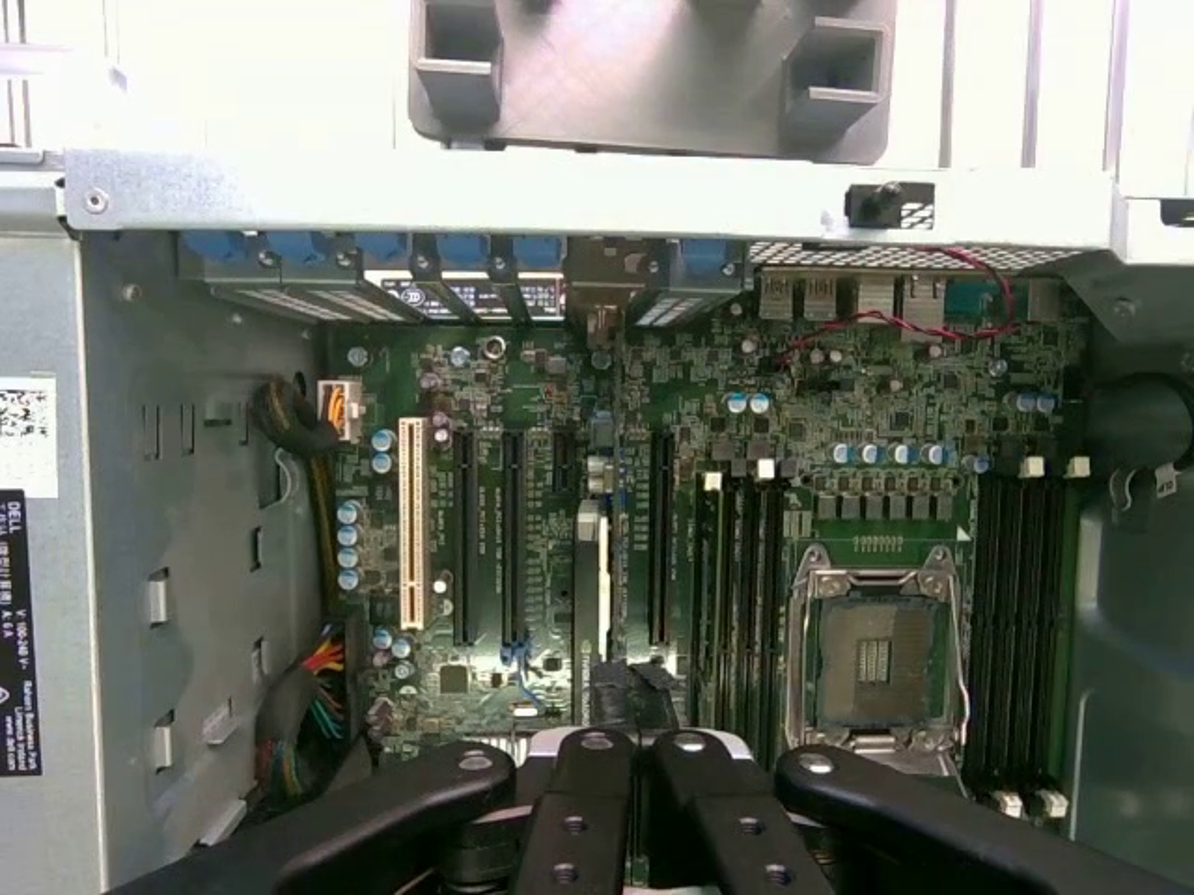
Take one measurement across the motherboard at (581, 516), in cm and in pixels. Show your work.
Actual size ≈ 27.3 cm
Opposite edges: (338, 516), (982, 516)
Apparent size = 982 − 338 = 644 px
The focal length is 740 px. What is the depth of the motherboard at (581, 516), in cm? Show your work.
Depth = focal length × actual size ÷ apparent size = 740 × 27.3 ÷ 644 = 31.4 cm
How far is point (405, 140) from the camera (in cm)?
31.5
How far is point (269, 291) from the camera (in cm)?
20.7
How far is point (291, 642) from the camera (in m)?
0.276
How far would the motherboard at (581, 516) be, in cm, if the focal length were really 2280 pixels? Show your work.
Depth = focal length × actual size ÷ apparent size = 2280 × 27.3 ÷ 644 = 96.7 cm
